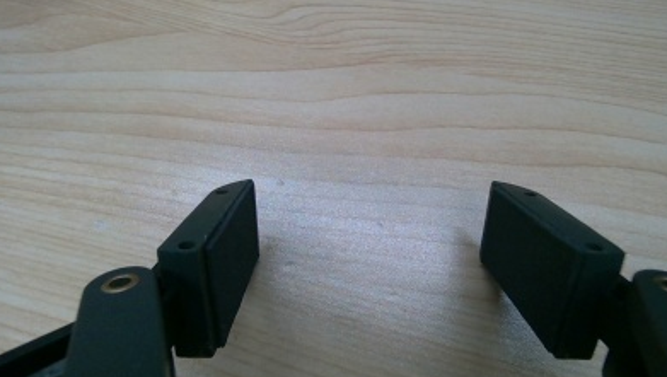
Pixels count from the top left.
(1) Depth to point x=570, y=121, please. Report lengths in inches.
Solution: Approx. 5.0 in.
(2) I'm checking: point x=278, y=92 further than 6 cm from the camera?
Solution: Yes.
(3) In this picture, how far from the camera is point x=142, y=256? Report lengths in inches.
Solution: Approx. 4.1 in.
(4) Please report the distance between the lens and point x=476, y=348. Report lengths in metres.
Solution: Approx. 0.090 m.
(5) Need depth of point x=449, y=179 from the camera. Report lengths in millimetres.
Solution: Approx. 115 mm.
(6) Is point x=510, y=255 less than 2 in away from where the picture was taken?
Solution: No.
